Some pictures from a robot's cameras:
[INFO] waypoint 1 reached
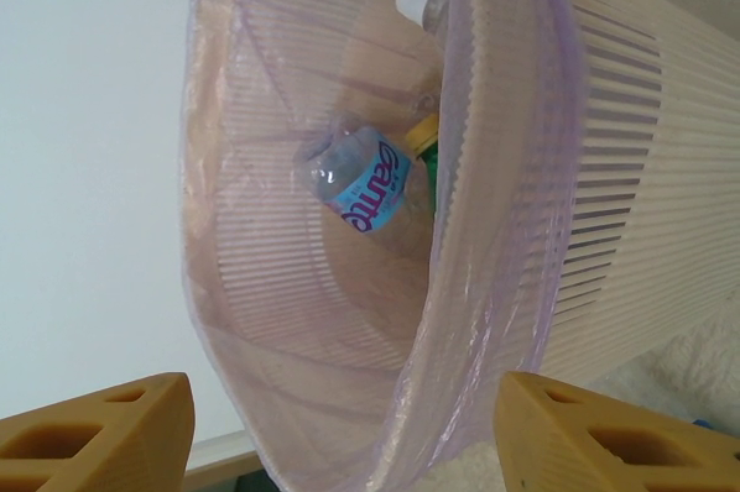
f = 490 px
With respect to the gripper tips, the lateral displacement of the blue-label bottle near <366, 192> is 13 mm to the right.
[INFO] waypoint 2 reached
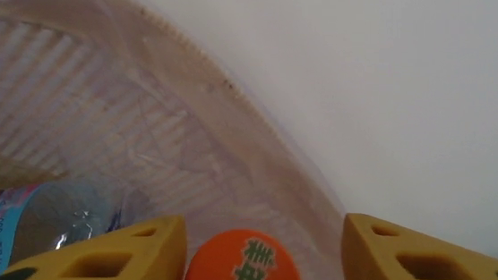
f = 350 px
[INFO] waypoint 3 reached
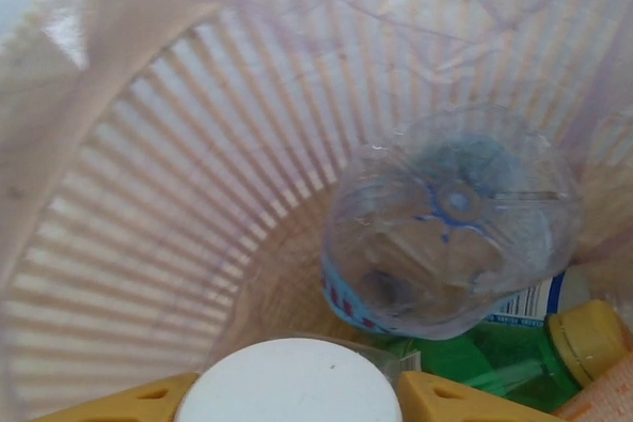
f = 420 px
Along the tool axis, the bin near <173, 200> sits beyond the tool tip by 35 mm.
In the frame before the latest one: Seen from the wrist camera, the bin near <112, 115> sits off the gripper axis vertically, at 12 mm up.
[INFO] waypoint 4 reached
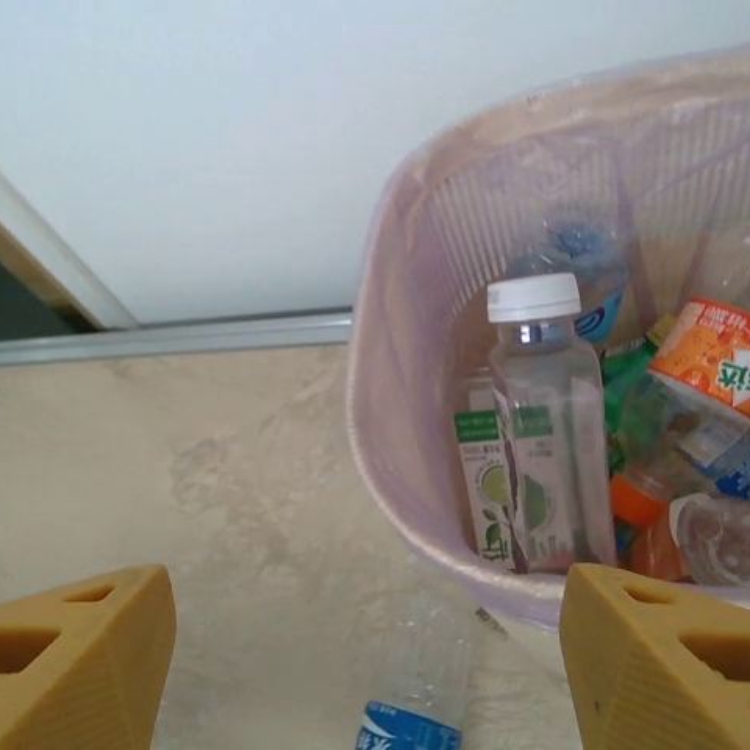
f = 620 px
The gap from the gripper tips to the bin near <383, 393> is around 159 mm.
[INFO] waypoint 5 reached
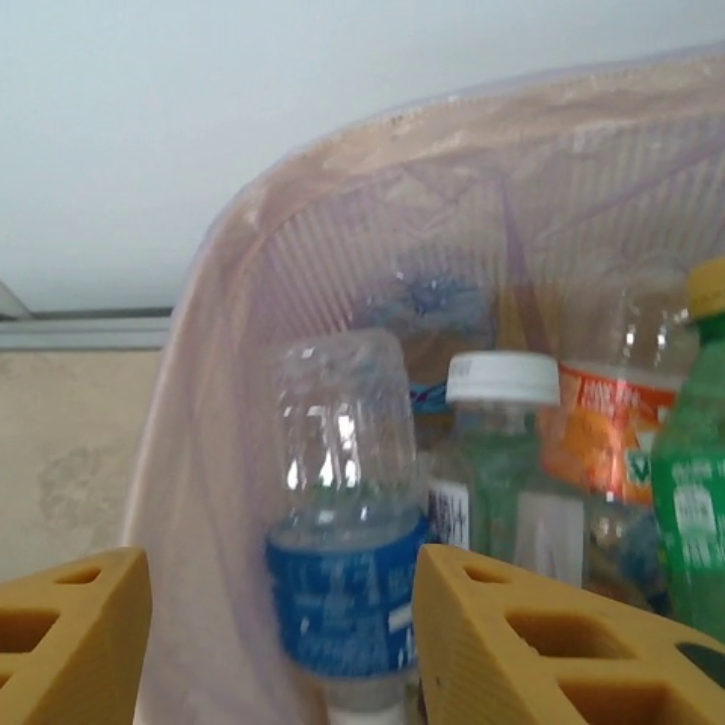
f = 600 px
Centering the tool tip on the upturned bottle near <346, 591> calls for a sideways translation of 22 mm to the right.
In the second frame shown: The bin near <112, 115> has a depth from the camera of 125 mm.
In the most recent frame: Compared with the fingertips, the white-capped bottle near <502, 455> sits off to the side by 78 mm to the right.
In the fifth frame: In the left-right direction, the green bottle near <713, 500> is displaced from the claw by 115 mm to the right.
